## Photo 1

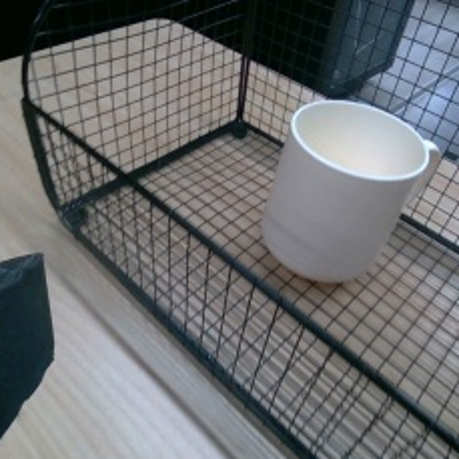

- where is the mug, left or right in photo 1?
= right
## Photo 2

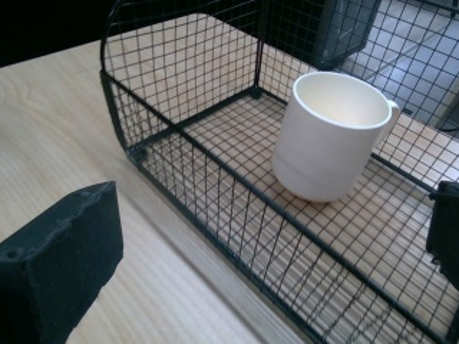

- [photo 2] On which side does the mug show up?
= right
